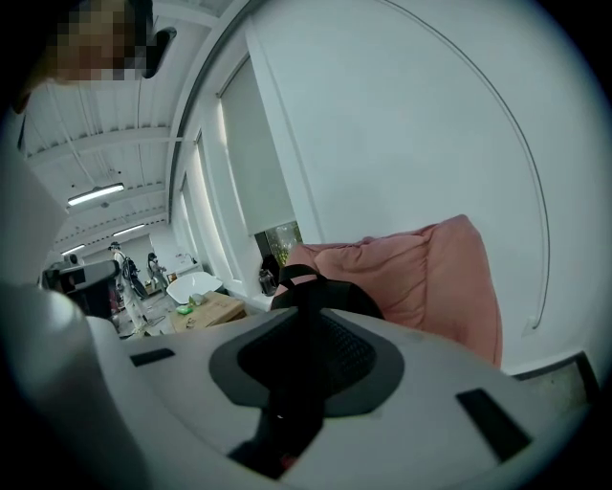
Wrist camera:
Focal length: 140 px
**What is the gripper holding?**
Nothing

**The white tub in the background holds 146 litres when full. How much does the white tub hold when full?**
146 litres

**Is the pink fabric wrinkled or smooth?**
Wrinkled

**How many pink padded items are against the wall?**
Just one

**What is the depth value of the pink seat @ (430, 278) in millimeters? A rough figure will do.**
302 mm.

